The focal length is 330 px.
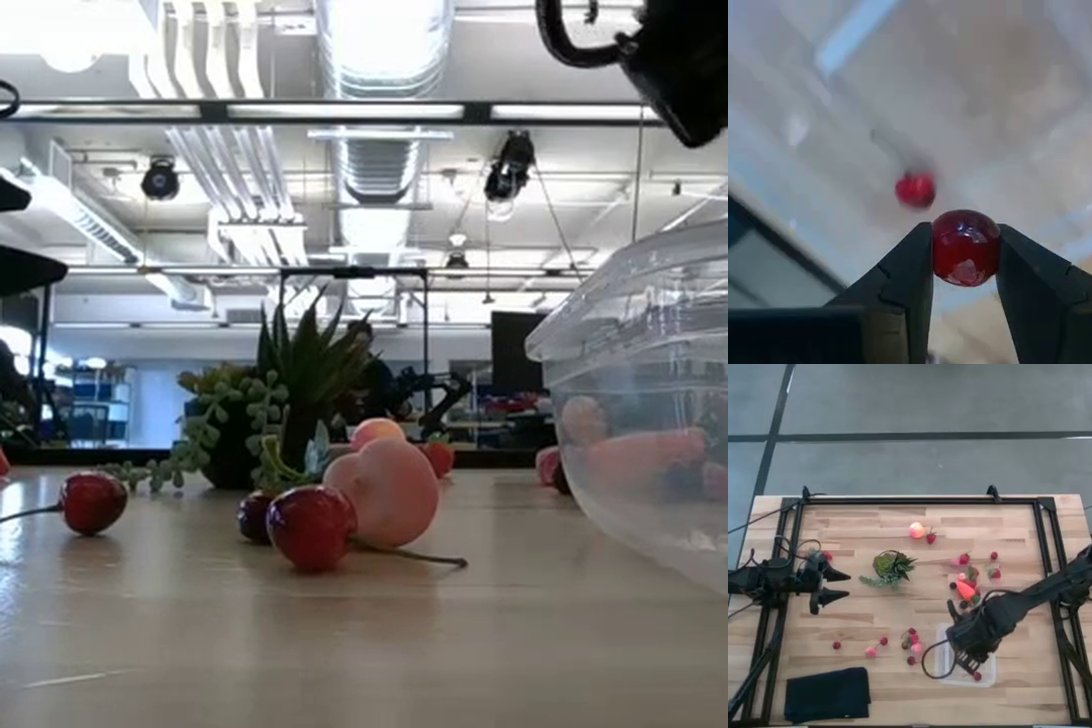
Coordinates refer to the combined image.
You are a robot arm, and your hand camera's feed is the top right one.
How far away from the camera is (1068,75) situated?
15.5 centimetres

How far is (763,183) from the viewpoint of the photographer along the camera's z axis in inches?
9.62

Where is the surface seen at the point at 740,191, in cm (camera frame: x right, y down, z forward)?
(-12.4, 0.7, 25.3)

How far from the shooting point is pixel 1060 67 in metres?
0.154

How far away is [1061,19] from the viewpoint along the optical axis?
0.144 m

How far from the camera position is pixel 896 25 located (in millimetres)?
166

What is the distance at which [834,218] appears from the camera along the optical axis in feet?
0.807

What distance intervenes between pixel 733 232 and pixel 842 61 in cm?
18.0

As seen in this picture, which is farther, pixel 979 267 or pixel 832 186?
pixel 832 186

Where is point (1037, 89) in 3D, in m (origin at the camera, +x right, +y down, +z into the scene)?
(0.066, -0.048, 0.163)

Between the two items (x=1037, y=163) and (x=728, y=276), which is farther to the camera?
(x=728, y=276)

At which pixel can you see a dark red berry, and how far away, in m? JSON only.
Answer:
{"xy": [965, 246], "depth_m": 0.094}

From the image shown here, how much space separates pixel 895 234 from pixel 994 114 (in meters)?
0.112

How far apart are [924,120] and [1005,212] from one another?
78 millimetres

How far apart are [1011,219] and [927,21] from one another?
0.415ft

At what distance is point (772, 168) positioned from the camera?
0.772 ft

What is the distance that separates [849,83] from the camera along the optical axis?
18.8 centimetres

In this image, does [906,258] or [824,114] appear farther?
[824,114]
